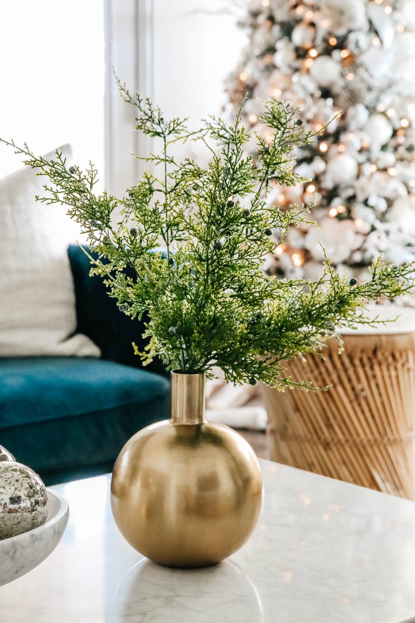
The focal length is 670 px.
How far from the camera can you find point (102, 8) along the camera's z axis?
2.85 metres

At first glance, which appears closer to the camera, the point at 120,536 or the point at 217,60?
the point at 120,536

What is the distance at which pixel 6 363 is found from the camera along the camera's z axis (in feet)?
5.28

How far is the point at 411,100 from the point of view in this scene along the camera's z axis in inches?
100

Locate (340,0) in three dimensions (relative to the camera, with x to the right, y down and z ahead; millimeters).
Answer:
(488, -1140, 2477)

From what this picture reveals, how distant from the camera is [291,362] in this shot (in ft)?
5.44

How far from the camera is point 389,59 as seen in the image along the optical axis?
8.30 feet

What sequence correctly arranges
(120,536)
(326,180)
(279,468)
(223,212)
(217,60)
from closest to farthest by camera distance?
(223,212), (120,536), (279,468), (326,180), (217,60)

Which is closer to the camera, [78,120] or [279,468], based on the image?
[279,468]

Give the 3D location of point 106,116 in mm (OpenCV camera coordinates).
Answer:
(-436, -844, 2924)

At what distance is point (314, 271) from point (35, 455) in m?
1.50

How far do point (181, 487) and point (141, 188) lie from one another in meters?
0.32

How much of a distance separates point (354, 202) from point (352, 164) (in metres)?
0.15

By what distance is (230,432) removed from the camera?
76 cm

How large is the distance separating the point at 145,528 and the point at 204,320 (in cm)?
23

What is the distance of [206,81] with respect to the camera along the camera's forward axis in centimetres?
317

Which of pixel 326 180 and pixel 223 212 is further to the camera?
pixel 326 180

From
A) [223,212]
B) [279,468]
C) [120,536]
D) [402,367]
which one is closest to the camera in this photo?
[223,212]

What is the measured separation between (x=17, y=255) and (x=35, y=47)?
1393 millimetres

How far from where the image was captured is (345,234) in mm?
2547

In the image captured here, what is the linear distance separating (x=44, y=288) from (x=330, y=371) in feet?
2.47

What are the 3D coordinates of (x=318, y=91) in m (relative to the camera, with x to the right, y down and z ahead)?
(0.42, -0.83, 2.54)

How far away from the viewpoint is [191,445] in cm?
72
